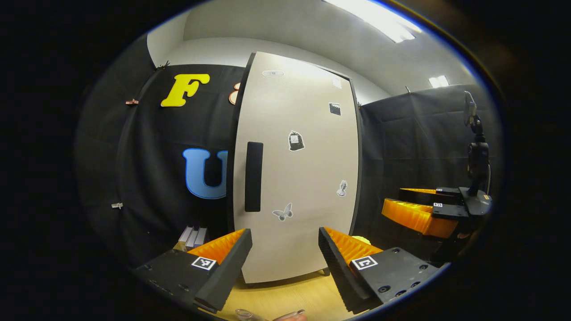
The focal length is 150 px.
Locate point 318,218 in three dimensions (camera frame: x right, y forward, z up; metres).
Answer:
(0.091, 0.345, -0.169)

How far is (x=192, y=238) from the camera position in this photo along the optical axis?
1.225 feet

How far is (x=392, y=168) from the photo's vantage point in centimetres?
105.8

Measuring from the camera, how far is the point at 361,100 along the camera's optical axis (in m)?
1.432

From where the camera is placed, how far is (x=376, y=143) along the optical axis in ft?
4.015

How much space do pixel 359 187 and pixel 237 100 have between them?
1.446 feet

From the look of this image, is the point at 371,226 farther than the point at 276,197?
Yes

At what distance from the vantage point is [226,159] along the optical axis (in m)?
0.739

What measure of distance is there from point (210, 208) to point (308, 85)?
2.610ft

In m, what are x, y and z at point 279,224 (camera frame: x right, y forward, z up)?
(-0.013, 0.316, -0.170)

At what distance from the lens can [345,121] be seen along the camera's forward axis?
38.6cm

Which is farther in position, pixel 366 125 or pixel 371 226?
pixel 366 125

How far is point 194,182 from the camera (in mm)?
656

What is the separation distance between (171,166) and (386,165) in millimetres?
1678

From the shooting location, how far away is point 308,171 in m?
0.343

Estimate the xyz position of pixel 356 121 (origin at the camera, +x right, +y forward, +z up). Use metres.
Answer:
(0.230, 0.398, 0.150)

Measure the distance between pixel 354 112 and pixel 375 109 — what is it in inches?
46.17

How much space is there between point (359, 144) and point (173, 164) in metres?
0.868

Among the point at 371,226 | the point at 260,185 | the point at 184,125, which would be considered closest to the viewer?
the point at 260,185

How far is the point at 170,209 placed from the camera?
22.67 inches

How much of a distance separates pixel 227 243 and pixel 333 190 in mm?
314

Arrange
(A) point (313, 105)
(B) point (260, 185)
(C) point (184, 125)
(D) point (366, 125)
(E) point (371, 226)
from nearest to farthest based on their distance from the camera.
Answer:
(B) point (260, 185), (A) point (313, 105), (C) point (184, 125), (E) point (371, 226), (D) point (366, 125)
